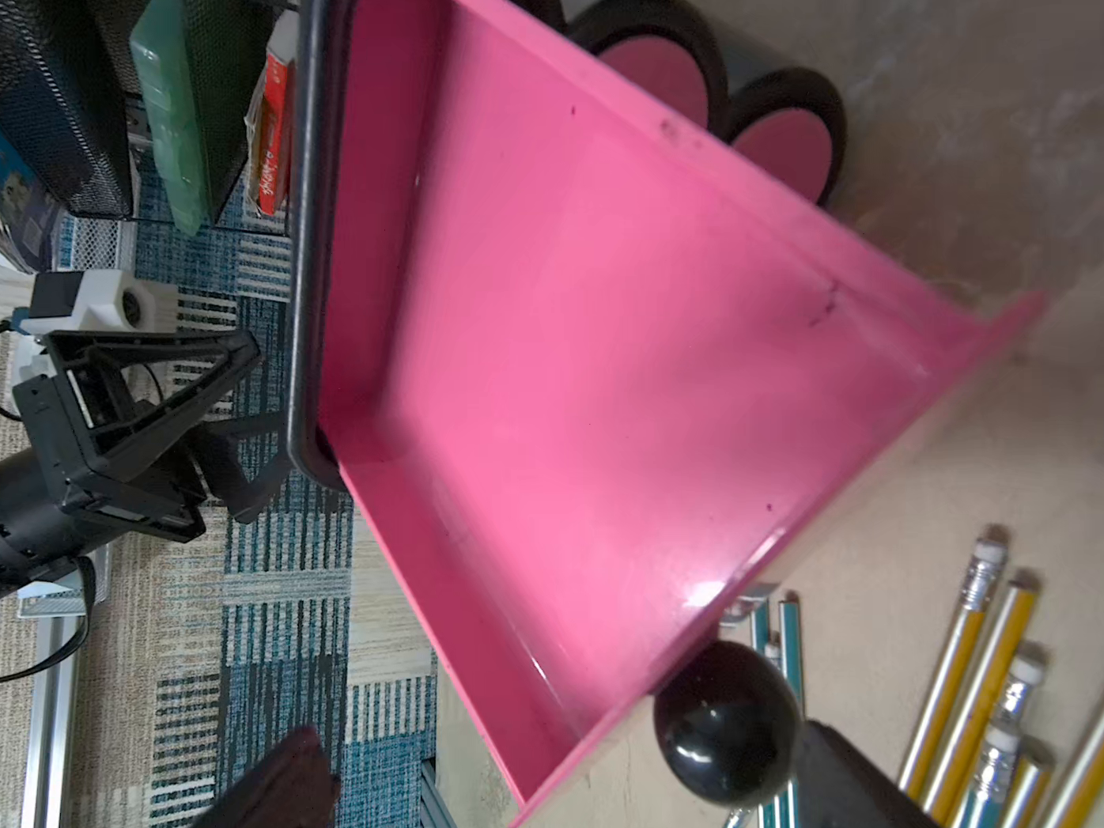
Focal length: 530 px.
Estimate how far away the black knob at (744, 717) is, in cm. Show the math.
Actual size ~ 2.9 cm
Edge pixels: (678, 780), (784, 680)
Size in pixels = sqrt((784 - 678)**2 + (780 - 680)**2) = 146 px
Depth = focal length * actual size / size in pixels = 530 * 2.9 / 146 = 10.5 cm
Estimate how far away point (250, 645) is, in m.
0.663
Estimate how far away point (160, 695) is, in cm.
61.9
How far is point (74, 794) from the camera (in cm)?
58.0
